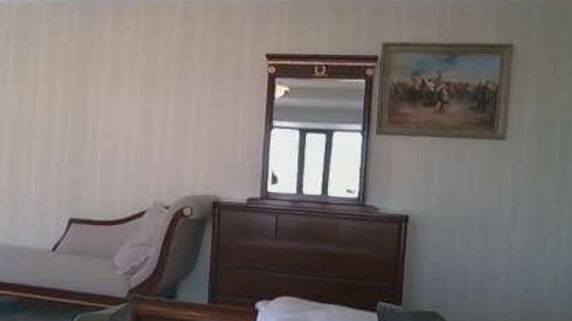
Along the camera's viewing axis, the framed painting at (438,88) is 353 cm out.
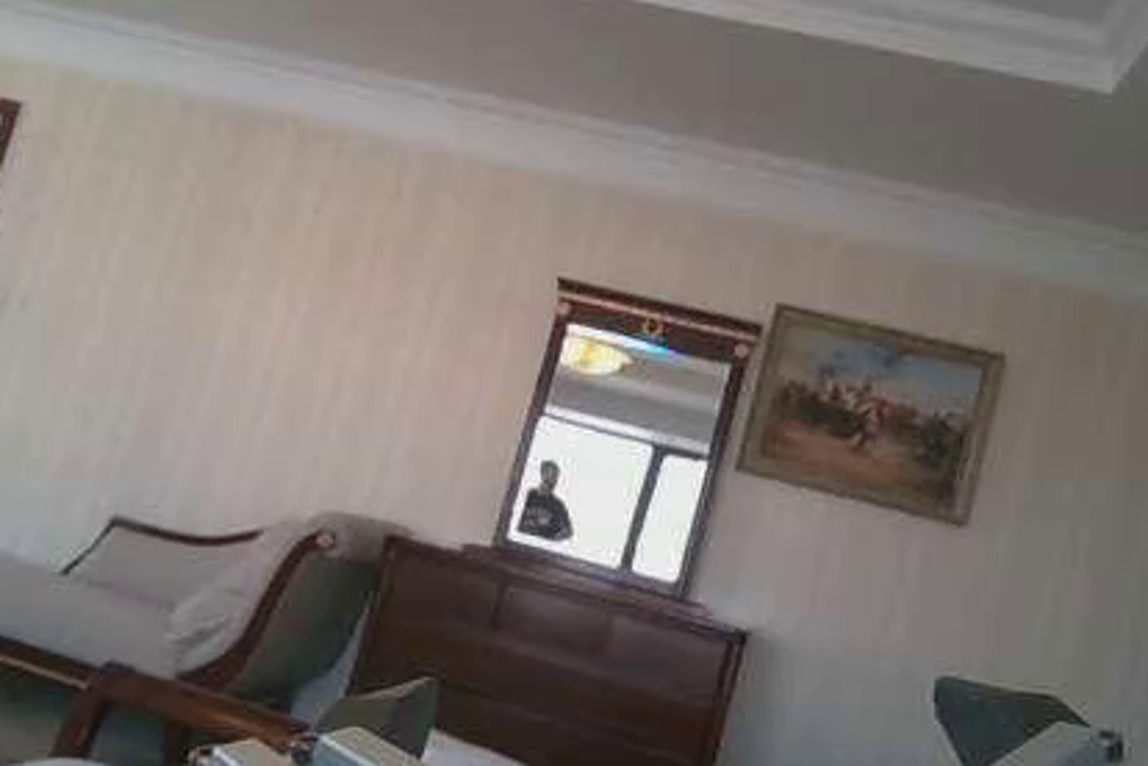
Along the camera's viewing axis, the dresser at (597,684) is 331 cm out.
